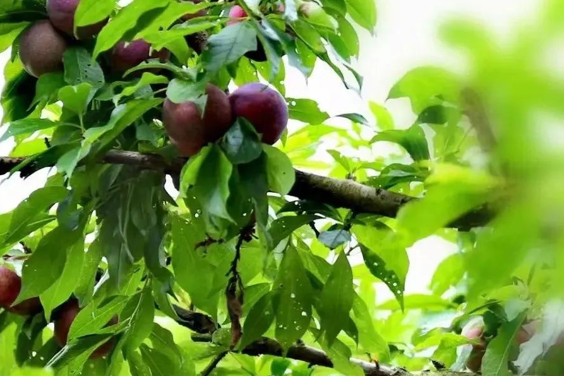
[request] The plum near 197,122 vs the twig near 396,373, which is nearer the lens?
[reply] plum
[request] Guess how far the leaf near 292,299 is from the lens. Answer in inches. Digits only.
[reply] 42.8
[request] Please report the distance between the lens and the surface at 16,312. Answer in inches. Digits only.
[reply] 48.3
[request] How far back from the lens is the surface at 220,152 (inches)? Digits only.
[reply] 37.1
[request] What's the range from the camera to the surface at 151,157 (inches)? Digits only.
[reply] 38.6
